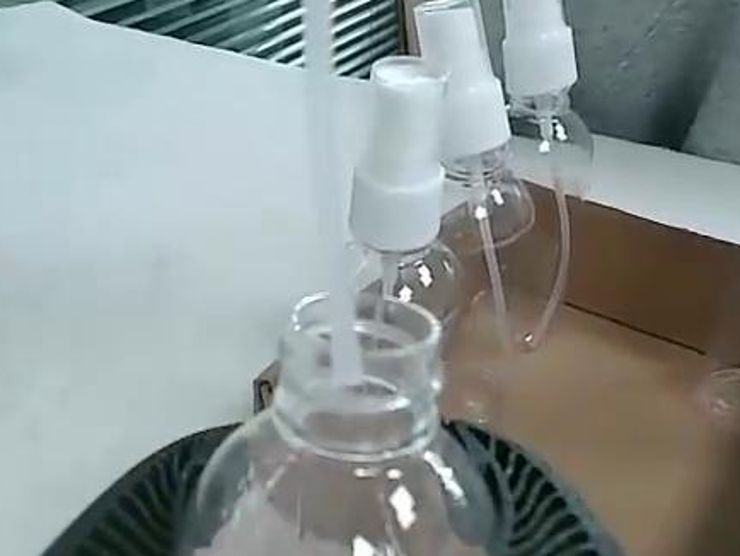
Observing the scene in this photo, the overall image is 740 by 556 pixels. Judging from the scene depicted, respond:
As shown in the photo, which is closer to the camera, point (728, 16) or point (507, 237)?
point (507, 237)

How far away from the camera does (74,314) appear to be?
33.8cm

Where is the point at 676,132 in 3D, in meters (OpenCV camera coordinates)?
(0.196, -0.093, 0.504)

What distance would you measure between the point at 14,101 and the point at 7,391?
29.2cm

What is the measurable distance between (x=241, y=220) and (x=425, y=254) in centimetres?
22.8

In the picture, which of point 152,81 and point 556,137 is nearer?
point 556,137

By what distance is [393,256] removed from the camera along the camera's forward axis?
18.7 centimetres

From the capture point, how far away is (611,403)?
0.963 ft

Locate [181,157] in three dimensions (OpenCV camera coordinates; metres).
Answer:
(-0.111, -0.071, 0.457)

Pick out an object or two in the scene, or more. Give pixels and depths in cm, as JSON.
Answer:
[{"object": "brown cardboard box", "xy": [684, 273], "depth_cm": 30.6}]

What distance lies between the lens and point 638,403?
293 millimetres

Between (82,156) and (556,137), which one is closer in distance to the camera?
(556,137)

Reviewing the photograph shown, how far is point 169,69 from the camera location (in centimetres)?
56.7

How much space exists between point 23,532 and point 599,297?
239 mm

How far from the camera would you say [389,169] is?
0.576 feet

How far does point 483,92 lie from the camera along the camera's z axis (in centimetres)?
21.3

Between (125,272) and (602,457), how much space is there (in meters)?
0.23

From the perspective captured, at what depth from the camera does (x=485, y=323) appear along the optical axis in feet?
1.07
